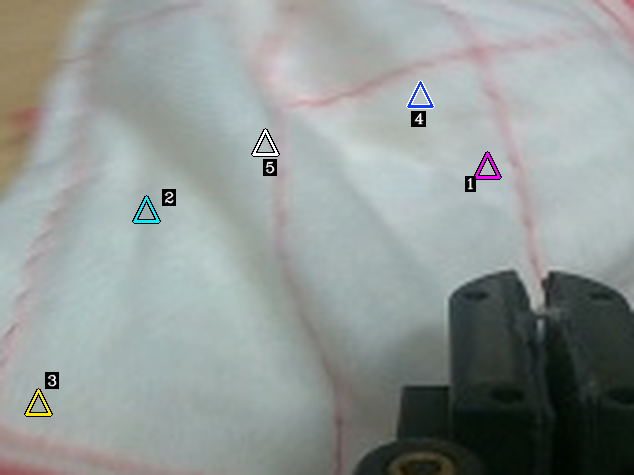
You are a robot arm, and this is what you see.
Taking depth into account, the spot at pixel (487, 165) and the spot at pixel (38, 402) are 8 centimetres apart.
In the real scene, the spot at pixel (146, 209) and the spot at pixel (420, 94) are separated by 6 centimetres, point to point.
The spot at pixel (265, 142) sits 15 centimetres from the camera.
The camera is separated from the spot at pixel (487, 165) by 15 centimetres.
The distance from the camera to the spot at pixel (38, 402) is 12 centimetres.
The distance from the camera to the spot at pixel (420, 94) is 16 centimetres.
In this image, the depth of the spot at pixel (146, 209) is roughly 14 centimetres.
